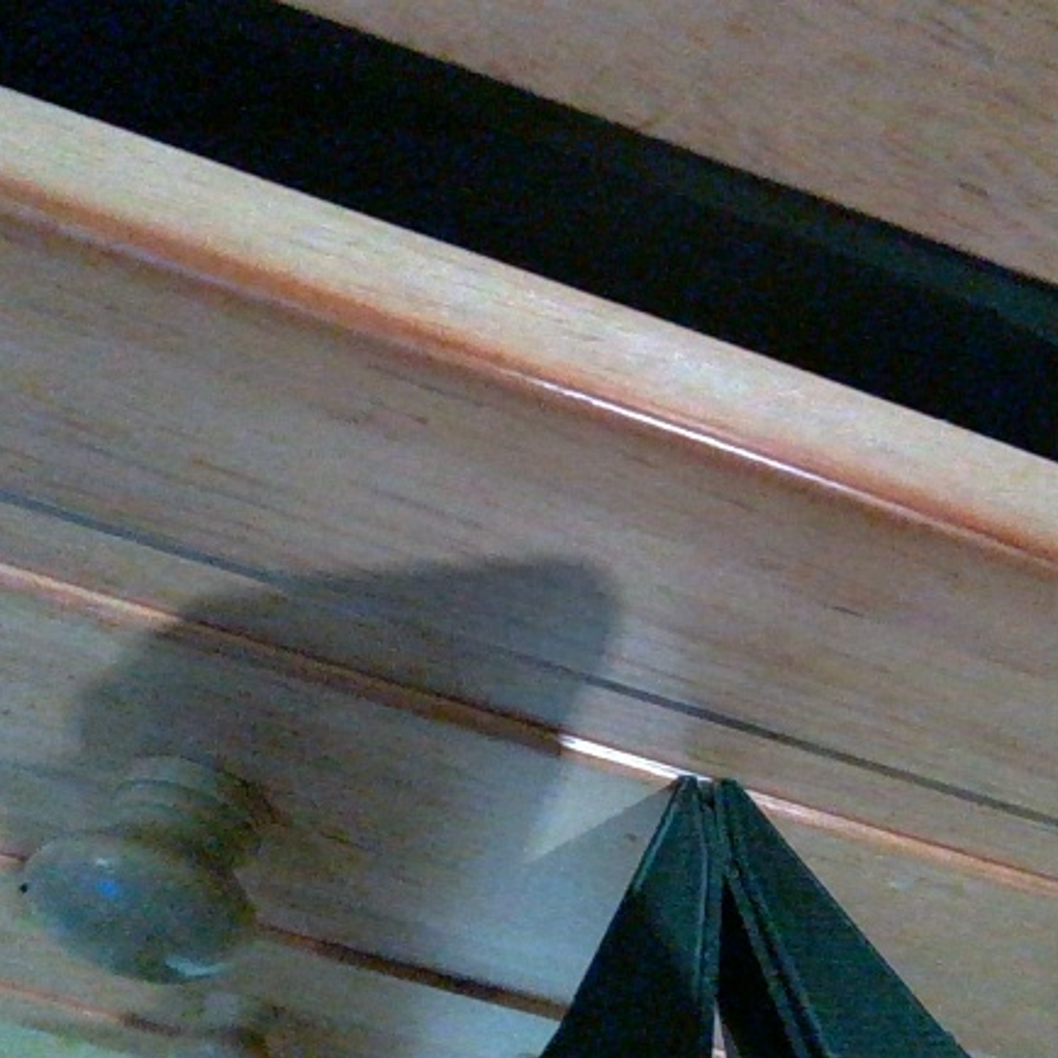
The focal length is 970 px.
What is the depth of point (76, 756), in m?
0.101
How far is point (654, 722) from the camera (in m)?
0.089
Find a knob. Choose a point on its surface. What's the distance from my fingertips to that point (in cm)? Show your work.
Where the fingertips would meet: at (698, 814), depth ≈ 10.0 cm
Knob: at (142, 895), depth ≈ 9.3 cm
Ahead = object depth - fingertip depth = 9.3 - 10.0 = -0.7 cm
Right of the fingertips ≈ -5.4 cm
Down from the fingertips ≈ 0.6 cm
Total distance = √(ahead² + right² + down²) = √((-0.7)² + (-5.4)² + 0.6²) = 5.5 cm
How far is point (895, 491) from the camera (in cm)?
6.5
